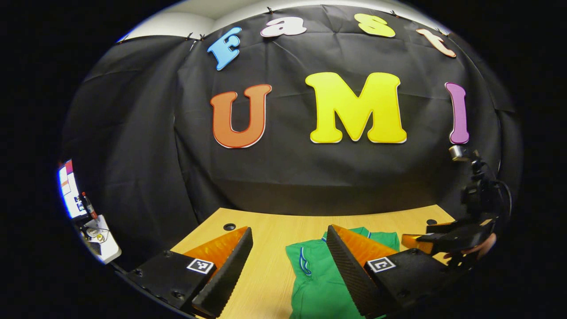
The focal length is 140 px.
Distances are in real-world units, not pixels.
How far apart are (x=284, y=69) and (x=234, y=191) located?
57.8 cm

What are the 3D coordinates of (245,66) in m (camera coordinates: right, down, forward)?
(-0.149, -0.425, 0.431)

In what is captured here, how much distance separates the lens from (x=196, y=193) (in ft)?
1.960

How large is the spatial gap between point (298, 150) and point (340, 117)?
0.615ft

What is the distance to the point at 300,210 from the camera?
1.745ft

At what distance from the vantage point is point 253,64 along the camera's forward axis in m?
0.427

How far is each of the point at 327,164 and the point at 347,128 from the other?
6.00 inches

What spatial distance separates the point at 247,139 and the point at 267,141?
7.6 centimetres

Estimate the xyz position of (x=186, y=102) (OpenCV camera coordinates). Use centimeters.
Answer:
(-43.1, -29.8, 47.8)

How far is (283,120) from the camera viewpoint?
0.461 metres

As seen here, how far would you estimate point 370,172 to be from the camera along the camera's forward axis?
433 mm

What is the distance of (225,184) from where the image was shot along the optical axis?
54.9 cm

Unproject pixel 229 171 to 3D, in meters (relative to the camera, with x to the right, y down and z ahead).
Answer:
(-0.213, 0.047, 0.536)

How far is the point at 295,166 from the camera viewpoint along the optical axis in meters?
0.486

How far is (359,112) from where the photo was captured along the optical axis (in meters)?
0.391

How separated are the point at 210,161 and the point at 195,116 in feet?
0.765

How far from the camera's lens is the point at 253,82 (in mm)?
448

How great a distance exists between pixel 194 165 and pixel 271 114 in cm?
42.3
